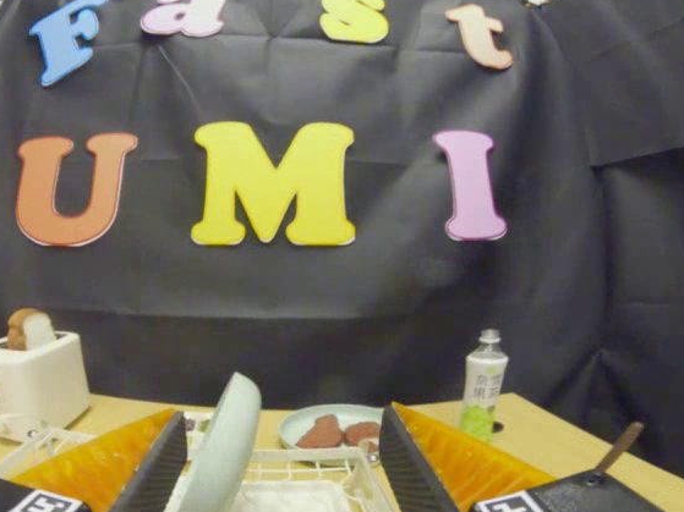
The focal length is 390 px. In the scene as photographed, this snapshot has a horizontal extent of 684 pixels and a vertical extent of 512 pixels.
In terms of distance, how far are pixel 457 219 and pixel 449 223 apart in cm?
2.4

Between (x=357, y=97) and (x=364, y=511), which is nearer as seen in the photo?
(x=364, y=511)

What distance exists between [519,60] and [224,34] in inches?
33.40

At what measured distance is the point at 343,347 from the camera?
2.670 feet

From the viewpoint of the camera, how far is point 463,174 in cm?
89.5

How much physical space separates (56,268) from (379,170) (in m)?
0.769

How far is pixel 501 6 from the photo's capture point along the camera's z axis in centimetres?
97.7

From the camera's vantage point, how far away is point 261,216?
0.806 metres

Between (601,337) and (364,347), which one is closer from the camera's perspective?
(364,347)

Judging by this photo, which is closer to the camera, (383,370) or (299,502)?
(299,502)

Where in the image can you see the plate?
(217, 468)

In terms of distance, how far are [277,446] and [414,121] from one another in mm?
836

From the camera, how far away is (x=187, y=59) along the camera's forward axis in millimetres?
790

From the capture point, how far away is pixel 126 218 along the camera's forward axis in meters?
0.748

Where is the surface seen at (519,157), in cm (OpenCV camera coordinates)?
(47.1, -29.2, 92.7)

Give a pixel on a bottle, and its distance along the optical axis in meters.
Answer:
(483, 385), 0.511 meters

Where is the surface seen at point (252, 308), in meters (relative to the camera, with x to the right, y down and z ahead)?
(-0.181, 0.124, 0.787)

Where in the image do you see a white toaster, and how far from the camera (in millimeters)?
[29, 385], 382 millimeters

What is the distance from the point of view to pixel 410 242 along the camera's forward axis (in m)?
0.857

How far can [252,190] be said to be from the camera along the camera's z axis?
0.807m
